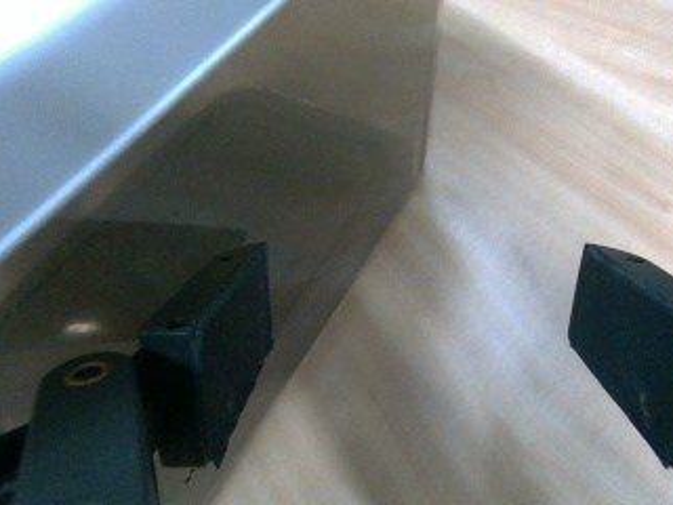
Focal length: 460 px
Prompt: Depth to pixel [659, 129], please. Report lengths in millimetres. No need to be exact. Number only.
Response: 185

Prompt: How far from the camera would you say pixel [297, 438] is? Report lengths in millimetres. No need to be exact. Number only.
Response: 147

Prompt: pixel [594, 213] or pixel [438, 95] nearer to camera
Response: pixel [594, 213]

Prompt: distance from camera to pixel [547, 70]? Report lengths in millimetres. No need to be exact. Number only.
Response: 215

Prompt: Find the distance between pixel [514, 137] and the camera. Report lengths in millimetres. No need to be exact. Number only.
Response: 197

Prompt: Is distance camera to pixel [528, 47] smaller than 100 millimetres? Yes or no?
Response: No.

